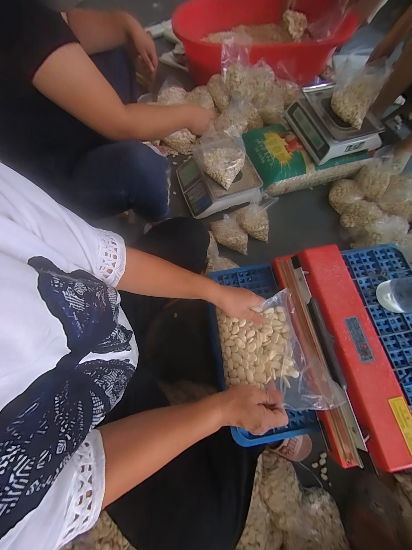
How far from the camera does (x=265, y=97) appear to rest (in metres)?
0.902

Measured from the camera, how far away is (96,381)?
24.4cm

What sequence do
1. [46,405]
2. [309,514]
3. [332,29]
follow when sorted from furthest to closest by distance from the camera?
[332,29] > [309,514] > [46,405]

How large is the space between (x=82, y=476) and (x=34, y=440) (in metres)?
0.105

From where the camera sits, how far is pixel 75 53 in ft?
1.213

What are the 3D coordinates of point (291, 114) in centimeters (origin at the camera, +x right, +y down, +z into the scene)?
(40.7, -76.3, 85.7)

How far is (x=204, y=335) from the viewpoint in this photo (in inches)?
28.82

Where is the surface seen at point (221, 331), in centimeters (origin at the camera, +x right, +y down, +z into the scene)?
(3.3, 12.3, 39.2)

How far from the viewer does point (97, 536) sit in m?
0.361

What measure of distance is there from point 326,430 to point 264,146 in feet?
3.445

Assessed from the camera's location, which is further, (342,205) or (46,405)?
(342,205)

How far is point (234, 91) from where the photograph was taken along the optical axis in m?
0.861

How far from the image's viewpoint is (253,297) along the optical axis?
370 mm

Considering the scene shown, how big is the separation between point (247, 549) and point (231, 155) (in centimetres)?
127.6

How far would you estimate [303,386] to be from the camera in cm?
32.5

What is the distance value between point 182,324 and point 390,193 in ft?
3.575

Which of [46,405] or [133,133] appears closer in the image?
[46,405]

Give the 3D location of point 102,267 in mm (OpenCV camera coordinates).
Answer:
(-172, -12, 299)

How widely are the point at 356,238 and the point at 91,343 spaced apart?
103.2 cm

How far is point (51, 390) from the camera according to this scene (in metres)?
0.196

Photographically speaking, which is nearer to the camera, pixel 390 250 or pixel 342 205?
pixel 390 250

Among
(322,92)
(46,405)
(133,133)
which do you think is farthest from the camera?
(322,92)

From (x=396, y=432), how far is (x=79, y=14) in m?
1.315
